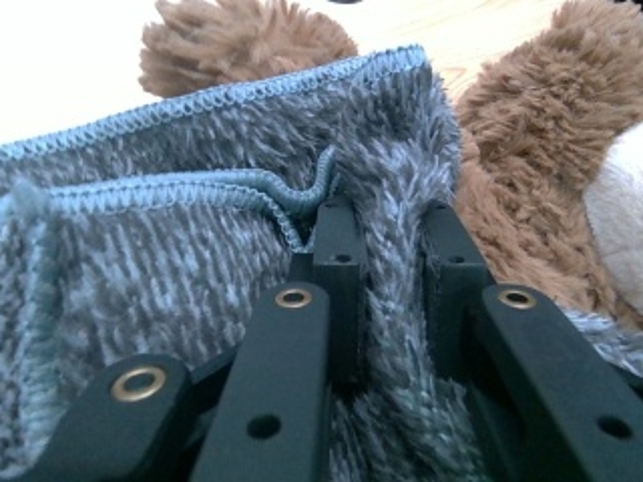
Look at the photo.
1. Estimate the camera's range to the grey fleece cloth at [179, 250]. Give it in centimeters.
11.4 cm
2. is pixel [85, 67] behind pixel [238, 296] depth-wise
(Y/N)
Y
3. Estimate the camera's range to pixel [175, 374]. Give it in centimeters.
6.4 cm
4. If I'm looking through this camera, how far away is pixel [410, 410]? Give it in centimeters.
7.9 cm
